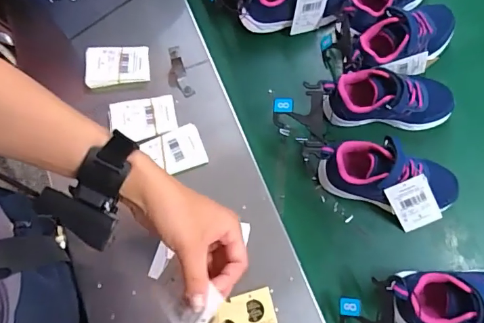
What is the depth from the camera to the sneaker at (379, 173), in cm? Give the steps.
Edge pixels: (320, 153), (458, 196)
Actual size across the line of sight: about 17.6 cm
Size in the image = sqrt((458 - 320)^2 + (196 - 153)^2) = 145 px
Focal length: about 430 px
Depth = focal length * actual size / size in the image = 430 * 17.6 / 145 = 52.2 cm
